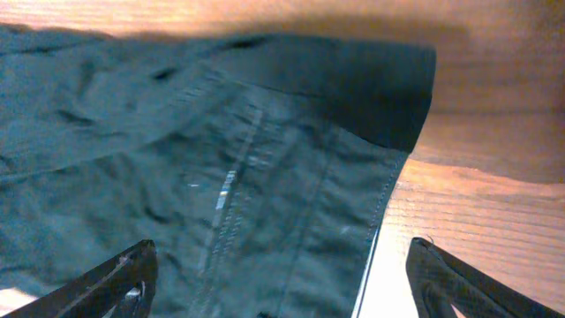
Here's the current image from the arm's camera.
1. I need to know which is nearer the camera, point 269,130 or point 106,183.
point 269,130
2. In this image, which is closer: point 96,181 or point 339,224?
point 339,224
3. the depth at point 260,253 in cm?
about 18.0 cm
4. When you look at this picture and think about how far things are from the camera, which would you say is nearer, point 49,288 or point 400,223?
point 400,223
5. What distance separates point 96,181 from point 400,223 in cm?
about 22.1 cm
